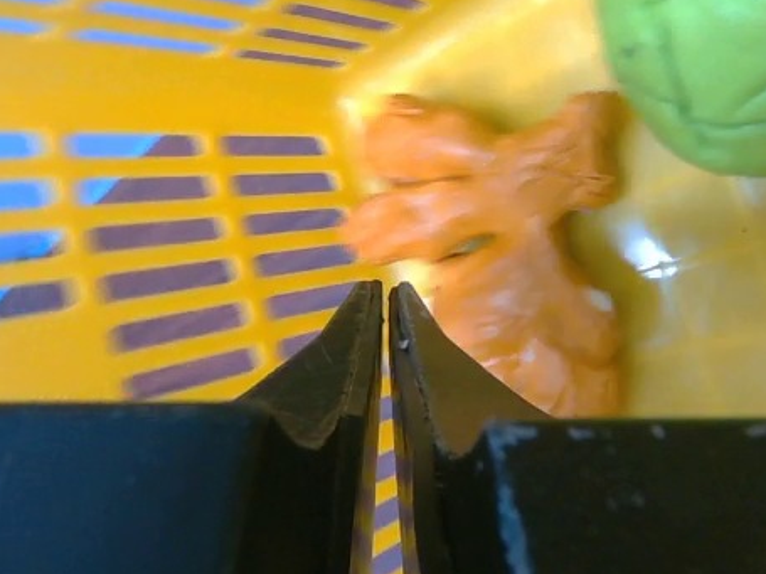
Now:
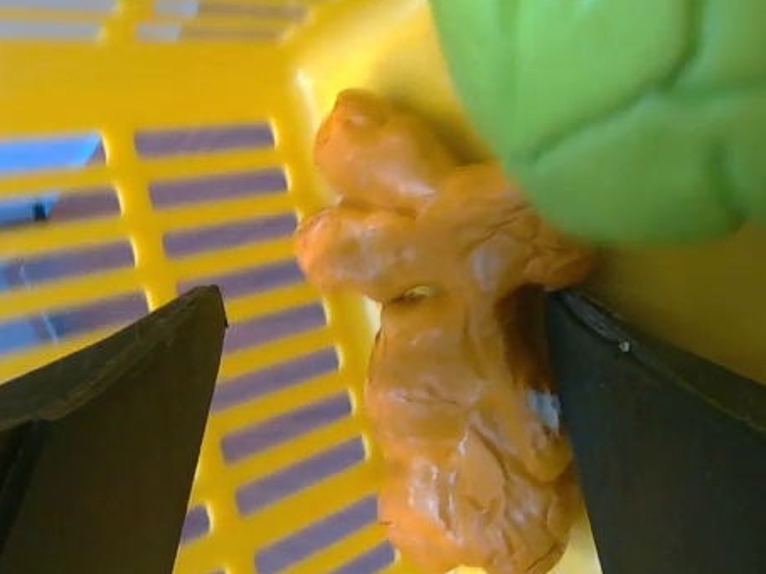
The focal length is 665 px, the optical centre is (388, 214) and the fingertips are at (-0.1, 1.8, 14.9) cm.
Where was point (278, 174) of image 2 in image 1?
[324, 177]
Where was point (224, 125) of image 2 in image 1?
[282, 136]
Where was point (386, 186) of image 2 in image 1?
[444, 155]
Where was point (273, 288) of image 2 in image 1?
[316, 269]
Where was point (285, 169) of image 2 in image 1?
[330, 173]
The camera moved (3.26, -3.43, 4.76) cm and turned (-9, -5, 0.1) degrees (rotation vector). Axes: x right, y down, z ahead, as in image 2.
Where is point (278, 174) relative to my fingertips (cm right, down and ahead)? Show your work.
In image 1: (324, 177)
Lens distortion: small
Corrected for the turn = (324, 177) rotated by (9, 5, -0.1) degrees = (381, 71)
Parallax in x = 381 − 278 = 103 px
Pixels from centre = 381 − 388 = -7 px
Depth = (focal length × move right − pixels from centre × move ahead) ÷ parallax = (665 × 3.26 − (-7) × 4.76) ÷ 103 = (2167.9 − (-33.32)) ÷ 103 = 2201.22 ÷ 103 = 21.4 cm
Right of the camera = (x − centre x) × depth ÷ focal length = (278 − 388) × 21.4 ÷ 665 = -3.5 cm
Down from the camera = (y − centre y) × depth ÷ focal length = (174 − 214) × 21.4 ÷ 665 = -1.3 cm
From the fingertips = (right, down, depth) − fingertips = (-3.5, -1.3, 21.4) − (-0.1, 1.8, 14.9) = (-3.4, -3.1, 6.5) cm
Between the fingers? no
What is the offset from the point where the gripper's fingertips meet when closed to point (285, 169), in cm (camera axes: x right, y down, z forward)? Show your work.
In image 1: (330, 173)
Lens distortion: small
Corrected for the turn = (330, 173) rotated by (9, 5, -0.1) degrees = (387, 67)
Parallax in x = 387 − 285 = 102 px
Pixels from centre = 387 − 388 = -1 px
Depth = (focal length × move right − pixels from centre × move ahead) ÷ parallax = (665 × 3.26 − (-1) × 4.76) ÷ 102 = (2167.9 − (-4.76)) ÷ 102 = 2172.66 ÷ 102 = 21.3 cm
Right of the camera = (x − centre x) × depth ÷ focal length = (285 − 388) × 21.3 ÷ 665 = -3.3 cm
Down from the camera = (y − centre y) × depth ÷ focal length = (169 − 214) × 21.3 ÷ 665 = -1.4 cm
From the fingertips = (right, down, depth) − fingertips = (-3.3, -1.4, 21.3) − (-0.1, 1.8, 14.9) = (-3.2, -3.2, 6.4) cm
Between the fingers? no
